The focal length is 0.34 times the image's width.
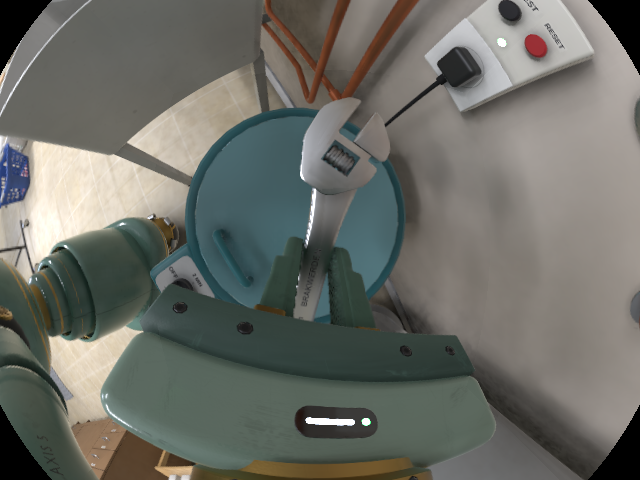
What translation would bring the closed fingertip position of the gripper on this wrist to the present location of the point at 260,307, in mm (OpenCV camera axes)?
(-19, 15, -77)

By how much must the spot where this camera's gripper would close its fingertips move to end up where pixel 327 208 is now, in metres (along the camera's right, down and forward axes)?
(0.008, -0.030, -0.015)

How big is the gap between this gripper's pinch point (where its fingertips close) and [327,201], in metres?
0.039

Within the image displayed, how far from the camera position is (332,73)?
0.433m

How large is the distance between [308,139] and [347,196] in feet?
0.144

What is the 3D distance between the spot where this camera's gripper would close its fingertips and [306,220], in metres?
0.161

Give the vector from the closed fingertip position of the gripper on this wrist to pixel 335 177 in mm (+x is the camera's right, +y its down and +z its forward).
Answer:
(12, -49, -23)

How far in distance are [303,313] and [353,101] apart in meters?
0.152

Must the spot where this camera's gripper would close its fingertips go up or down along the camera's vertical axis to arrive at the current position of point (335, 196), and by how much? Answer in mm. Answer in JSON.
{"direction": "up", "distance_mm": 38}

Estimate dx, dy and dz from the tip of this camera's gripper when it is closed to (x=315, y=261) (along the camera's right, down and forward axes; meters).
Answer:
(0.000, 0.004, -0.007)

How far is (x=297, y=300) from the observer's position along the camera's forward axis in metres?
0.152

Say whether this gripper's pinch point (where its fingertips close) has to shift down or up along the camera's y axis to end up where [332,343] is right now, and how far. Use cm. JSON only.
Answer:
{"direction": "down", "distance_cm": 2.0}

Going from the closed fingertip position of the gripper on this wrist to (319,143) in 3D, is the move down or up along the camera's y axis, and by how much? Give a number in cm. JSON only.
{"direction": "up", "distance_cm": 6.9}

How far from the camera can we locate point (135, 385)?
2.7 centimetres

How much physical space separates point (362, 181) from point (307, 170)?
35 millimetres

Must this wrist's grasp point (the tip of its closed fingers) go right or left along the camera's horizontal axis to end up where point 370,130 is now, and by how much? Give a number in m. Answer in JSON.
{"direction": "right", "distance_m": 0.035}

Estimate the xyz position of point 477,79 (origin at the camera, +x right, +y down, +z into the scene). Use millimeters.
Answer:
(165, -168, 139)

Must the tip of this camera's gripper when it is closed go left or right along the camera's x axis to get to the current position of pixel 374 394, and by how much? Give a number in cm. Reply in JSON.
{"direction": "right", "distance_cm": 1.7}

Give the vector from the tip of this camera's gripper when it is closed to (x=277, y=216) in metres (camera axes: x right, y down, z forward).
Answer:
(-0.057, -0.043, 0.148)

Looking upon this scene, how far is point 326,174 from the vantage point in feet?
0.423
